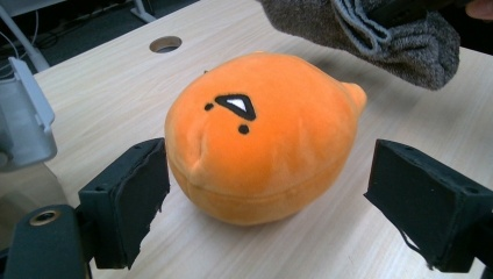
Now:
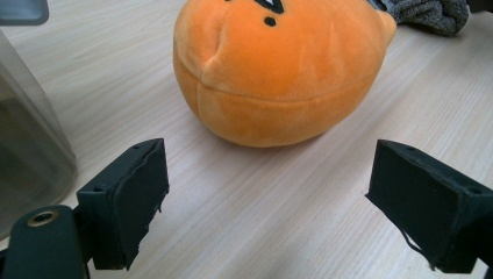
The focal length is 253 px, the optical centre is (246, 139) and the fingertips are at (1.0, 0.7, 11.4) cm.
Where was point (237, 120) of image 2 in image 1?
[224, 211]
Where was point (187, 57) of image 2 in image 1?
[176, 160]
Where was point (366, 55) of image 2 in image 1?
[336, 140]
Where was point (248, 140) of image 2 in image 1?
[236, 223]
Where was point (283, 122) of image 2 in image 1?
[264, 211]
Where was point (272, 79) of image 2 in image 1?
[248, 181]
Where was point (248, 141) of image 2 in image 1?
[236, 224]
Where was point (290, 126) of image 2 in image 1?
[271, 212]
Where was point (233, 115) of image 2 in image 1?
[219, 208]
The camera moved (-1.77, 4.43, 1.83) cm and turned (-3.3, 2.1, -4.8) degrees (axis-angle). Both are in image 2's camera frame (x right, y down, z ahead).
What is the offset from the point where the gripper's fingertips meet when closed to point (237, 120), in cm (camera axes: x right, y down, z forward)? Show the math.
Same point in image 1: (224, 211)
Lens distortion: small
Without the rotation = (224, 211) rotated by (3.3, -2.1, 4.8) degrees = (210, 193)
Shift in y = 193 - 120 = 73 px
Pixels from centre = 193 - 139 = 54 px
Depth = (focal length * move down - pixels from centre * move ahead) / shift = (253 * 4.43 - 54 * 1.83) / 73 = (1120.79 - 98.82) / 73 = 1021.97 / 73 = 14.0 cm
Right of the camera = (x - centre x) * depth / focal length = (237 - 246) * 14.0 / 253 = -0.5 cm
Down from the camera = (y - centre y) * depth / focal length = (120 - 139) * 14.0 / 253 = -1.1 cm
From the fingertips = (right, down, depth) - fingertips = (-0.5, -1.1, 14.0) - (1.0, 0.7, 11.4) = (-1.5, -1.8, 2.6) cm
Between the fingers? no
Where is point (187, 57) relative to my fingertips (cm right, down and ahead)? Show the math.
Same point in image 1: (176, 160)
Lens distortion: small
Without the rotation = (176, 160) rotated by (3.3, -2.1, 4.8) degrees = (165, 139)
Shift in y = 139 - 57 = 82 px
Pixels from centre = 139 - 139 = 0 px
Depth = (focal length * move down - pixels from centre * move ahead) / shift = (253 * 4.43 - 0 * 1.83) / 82 = (1120.79 - 0) / 82 = 1120.79 / 82 = 13.7 cm
Right of the camera = (x - centre x) * depth / focal length = (187 - 246) * 13.7 / 253 = -3.2 cm
Down from the camera = (y - centre y) * depth / focal length = (57 - 139) * 13.7 / 253 = -4.4 cm
From the fingertips = (right, down, depth) - fingertips = (-3.2, -4.4, 13.7) - (1.0, 0.7, 11.4) = (-4.2, -5.1, 2.3) cm
Between the fingers? no
